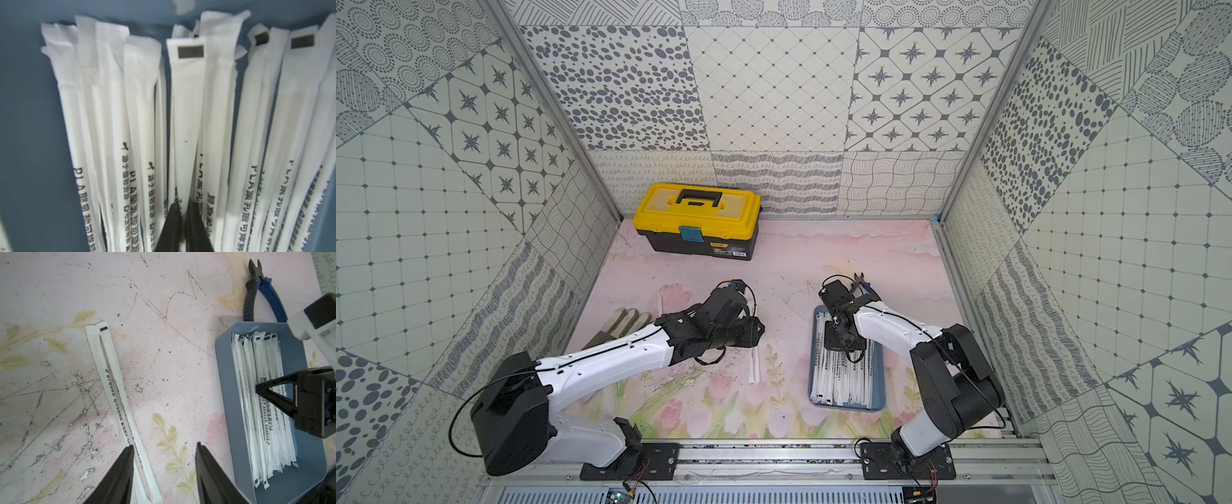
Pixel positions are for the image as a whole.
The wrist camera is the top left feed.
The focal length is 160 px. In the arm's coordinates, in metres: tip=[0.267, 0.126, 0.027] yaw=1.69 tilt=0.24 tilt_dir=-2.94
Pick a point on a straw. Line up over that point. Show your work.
Straw: at (186, 107)
Where the gripper would land: (182, 212)
Gap right in the image ≈ 0.002 m
Gap up in the image ≈ 0.060 m
Image right, in the arm's axes = (cos(yaw), sin(yaw)) = (cos(1.69), sin(1.69)) = (-0.119, 0.993)
Image up, in the arm's axes = (-sin(yaw), cos(yaw)) = (-0.993, -0.119)
Move = gap right · image right + gap up · image up = 0.002 · (-0.119, 0.993) + 0.060 · (-0.993, -0.119) = (-0.060, -0.005) m
New position = tip + move = (0.267, 0.126) + (-0.060, -0.005) = (0.207, 0.121) m
Distance to move = √((-0.060)² + (-0.005)²) = 0.060 m
Lined up already (within 0.02 m)? 0.060 ≥ 0.02, so no
